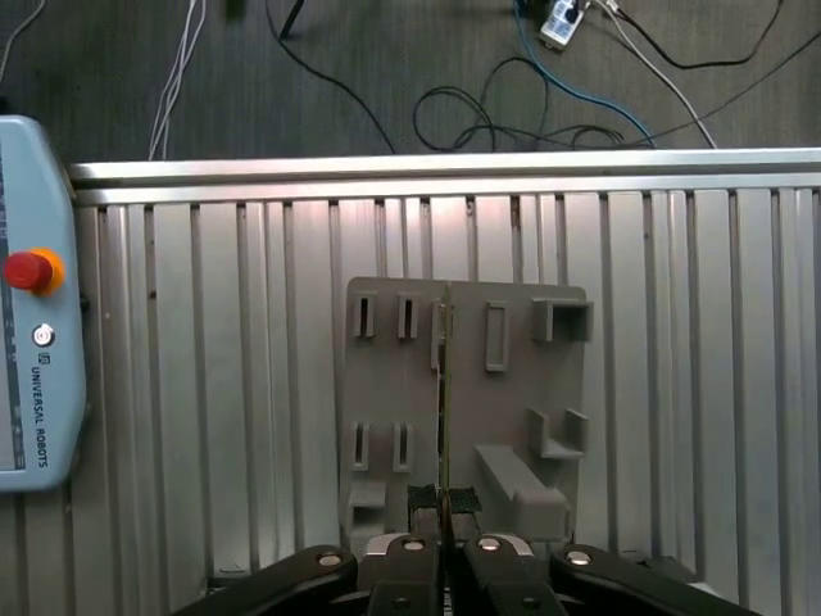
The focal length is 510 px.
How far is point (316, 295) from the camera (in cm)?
44.0
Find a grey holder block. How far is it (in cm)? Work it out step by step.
Location: (559, 433)
Opposite edges: (529, 433), (586, 433)
Span in the image = 586 - 529 = 57 px
Actual span ≈ 4.6 cm
Depth = focal length * actual span / span in the image = 510 * 4.6 / 57 = 41.2 cm
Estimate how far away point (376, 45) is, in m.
1.266
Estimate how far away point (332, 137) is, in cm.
126.9
